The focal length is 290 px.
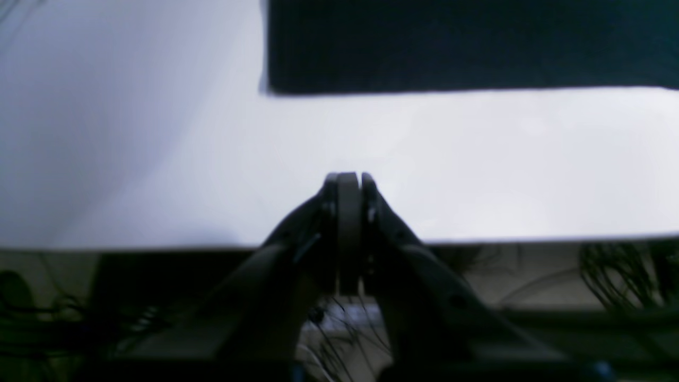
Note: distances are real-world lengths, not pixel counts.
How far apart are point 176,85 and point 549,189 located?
0.919 feet

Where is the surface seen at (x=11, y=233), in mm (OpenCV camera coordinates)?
(-217, 26, 183)

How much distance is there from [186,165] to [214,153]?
20mm

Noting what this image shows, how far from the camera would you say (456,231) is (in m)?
0.184

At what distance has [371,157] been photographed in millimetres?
200

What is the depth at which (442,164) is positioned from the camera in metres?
0.199

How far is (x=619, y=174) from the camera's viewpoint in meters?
0.195

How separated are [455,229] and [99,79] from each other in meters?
0.287

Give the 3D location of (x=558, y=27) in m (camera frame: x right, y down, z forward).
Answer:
(0.180, -0.141, 0.240)

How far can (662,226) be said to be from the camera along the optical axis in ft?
0.606

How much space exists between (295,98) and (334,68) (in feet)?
0.131

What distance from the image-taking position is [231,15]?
24.3 cm

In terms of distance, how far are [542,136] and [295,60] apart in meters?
0.194

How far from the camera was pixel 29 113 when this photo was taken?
0.694 ft

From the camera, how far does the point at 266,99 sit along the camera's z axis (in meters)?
0.216

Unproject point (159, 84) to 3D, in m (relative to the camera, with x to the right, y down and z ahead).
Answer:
(-0.142, -0.084, 0.220)

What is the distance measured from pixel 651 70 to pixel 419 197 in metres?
0.225

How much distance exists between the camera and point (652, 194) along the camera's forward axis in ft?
0.627
